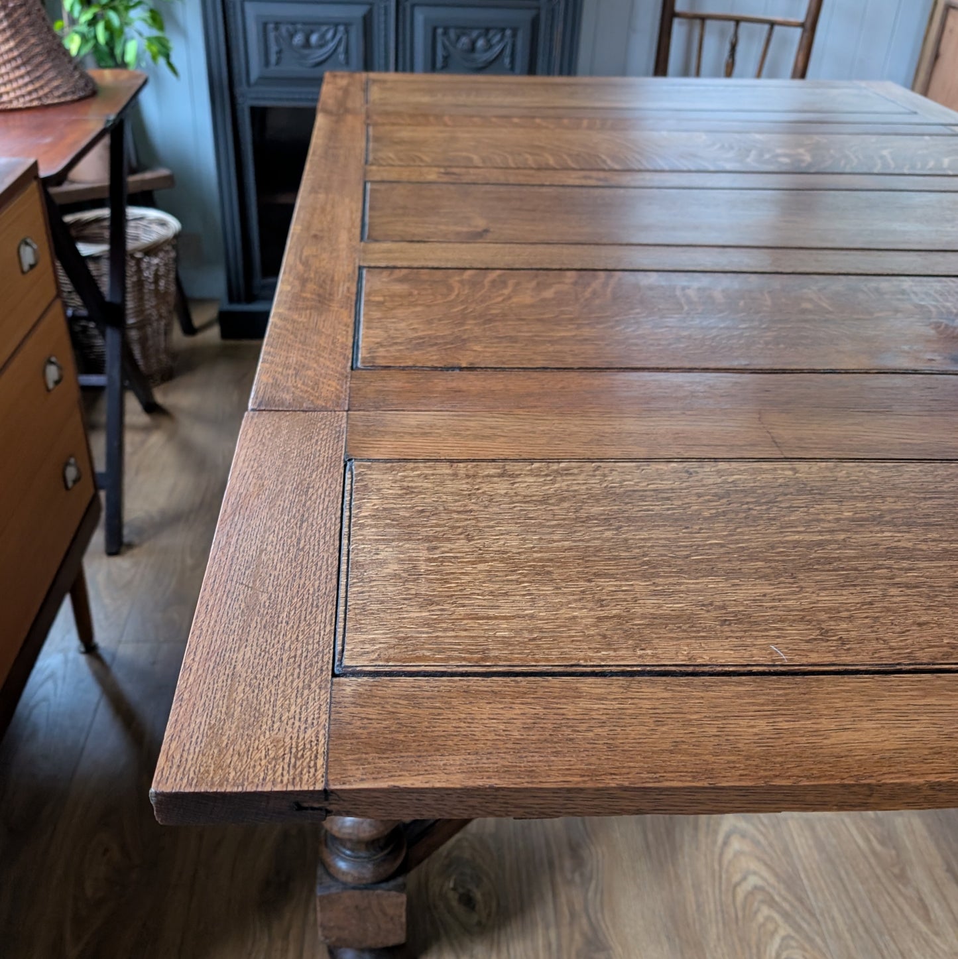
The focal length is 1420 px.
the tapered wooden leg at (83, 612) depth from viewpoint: 1911 mm.
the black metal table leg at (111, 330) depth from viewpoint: 2235 mm.
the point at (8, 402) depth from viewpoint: 1636 mm.
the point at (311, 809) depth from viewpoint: 1053 mm.
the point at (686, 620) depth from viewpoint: 1116 mm.
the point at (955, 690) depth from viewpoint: 1094 mm.
